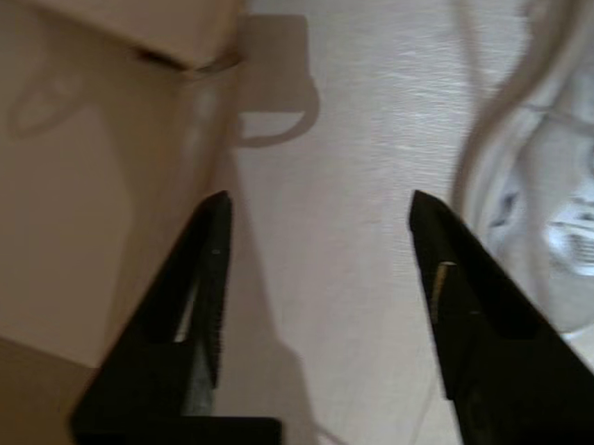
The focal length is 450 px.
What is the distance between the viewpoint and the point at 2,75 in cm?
30.0

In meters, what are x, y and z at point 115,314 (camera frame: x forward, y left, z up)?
(0.379, 0.156, -0.079)

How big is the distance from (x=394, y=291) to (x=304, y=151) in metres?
0.133

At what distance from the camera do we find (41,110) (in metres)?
0.309

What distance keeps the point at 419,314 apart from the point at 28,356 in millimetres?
340

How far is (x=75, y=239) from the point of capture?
35.1 cm

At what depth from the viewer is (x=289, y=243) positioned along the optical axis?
34.4cm

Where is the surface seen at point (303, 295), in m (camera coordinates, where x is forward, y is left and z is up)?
(0.362, -0.005, -0.059)

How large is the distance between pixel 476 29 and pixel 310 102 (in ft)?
0.368

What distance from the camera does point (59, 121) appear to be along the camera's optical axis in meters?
0.312

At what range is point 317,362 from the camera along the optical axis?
39.0 cm

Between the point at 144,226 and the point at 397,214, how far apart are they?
19.3cm

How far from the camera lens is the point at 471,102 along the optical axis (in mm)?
295

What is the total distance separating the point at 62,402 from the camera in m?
0.363

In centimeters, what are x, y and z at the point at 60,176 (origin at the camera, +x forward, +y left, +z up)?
(33.0, 17.8, 3.5)

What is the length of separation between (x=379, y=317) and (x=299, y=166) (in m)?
0.143

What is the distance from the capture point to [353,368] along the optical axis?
1.282ft

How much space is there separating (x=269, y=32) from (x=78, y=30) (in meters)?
0.126
